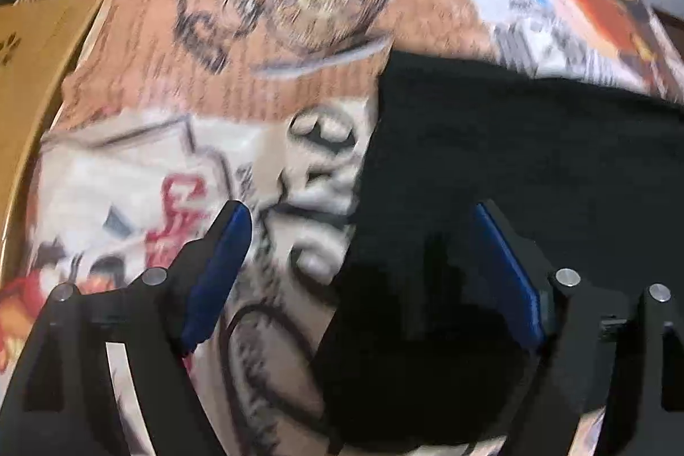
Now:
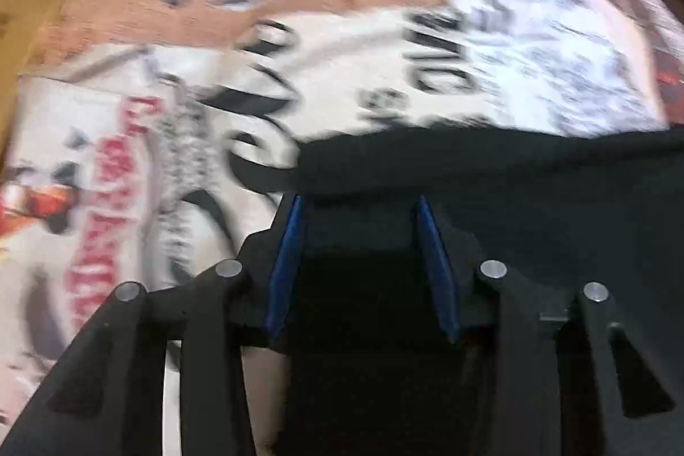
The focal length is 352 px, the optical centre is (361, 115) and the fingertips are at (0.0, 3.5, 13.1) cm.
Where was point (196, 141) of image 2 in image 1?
[256, 244]
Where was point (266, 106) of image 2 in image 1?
[327, 212]
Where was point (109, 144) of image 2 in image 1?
[149, 228]
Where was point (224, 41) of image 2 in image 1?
[269, 117]
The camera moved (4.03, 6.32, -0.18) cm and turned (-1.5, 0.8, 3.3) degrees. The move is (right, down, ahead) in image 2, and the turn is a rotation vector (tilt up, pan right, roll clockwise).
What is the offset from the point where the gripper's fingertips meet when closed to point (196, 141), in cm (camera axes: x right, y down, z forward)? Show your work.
Match in image 1: (256, 244)
Lens distortion: too large to triangulate
Depth ~ 20.1 cm
Right of the camera ~ -10.3 cm
Down from the camera ~ 1.6 cm
Offset = (right, down, depth) - fingertips = (-10.3, 1.6, 20.1) - (0.0, 3.5, 13.1) = (-10.3, -1.9, 7.0) cm
Would the fingertips close on that exact spot? no
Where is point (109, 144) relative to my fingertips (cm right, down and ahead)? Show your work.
Match in image 1: (149, 228)
Lens distortion: too large to triangulate
Depth ~ 20.5 cm
Right of the camera ~ -18.2 cm
Down from the camera ~ 2.1 cm
Offset = (right, down, depth) - fingertips = (-18.2, 2.1, 20.5) - (0.0, 3.5, 13.1) = (-18.2, -1.4, 7.4) cm
Would the fingertips close on that exact spot? no
